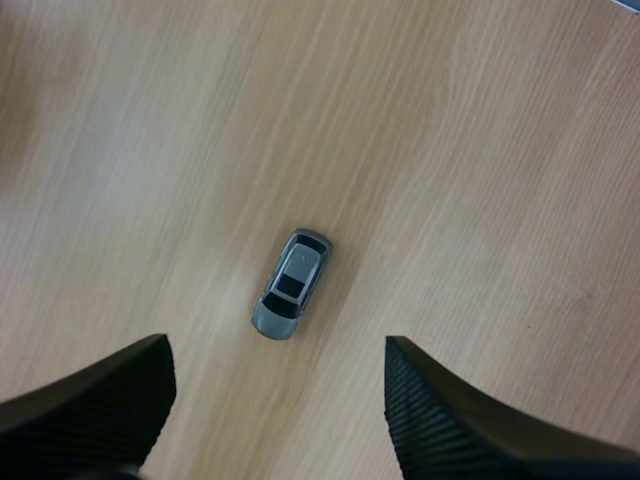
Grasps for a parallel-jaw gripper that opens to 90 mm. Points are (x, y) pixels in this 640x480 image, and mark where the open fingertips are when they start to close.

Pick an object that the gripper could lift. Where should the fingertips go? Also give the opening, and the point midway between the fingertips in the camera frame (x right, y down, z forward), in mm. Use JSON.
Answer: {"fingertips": [[253, 266], [327, 299]], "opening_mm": 48, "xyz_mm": [-19, 23, 233]}

